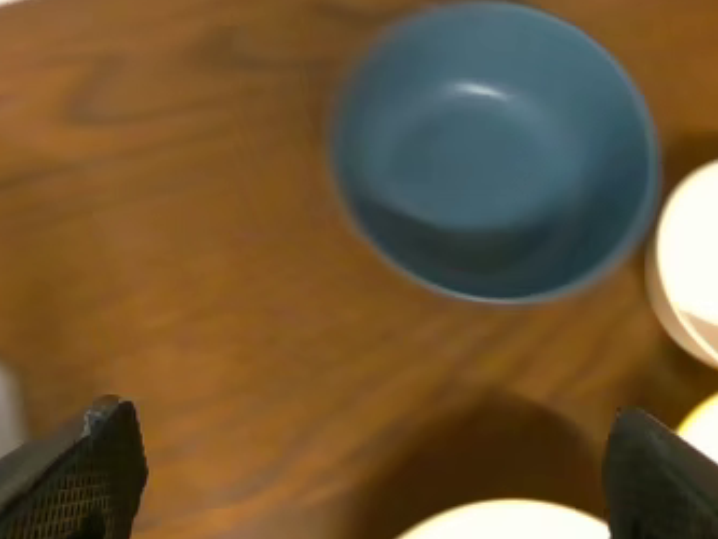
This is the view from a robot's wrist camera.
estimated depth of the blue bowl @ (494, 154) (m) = 0.426
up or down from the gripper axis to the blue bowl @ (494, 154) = down
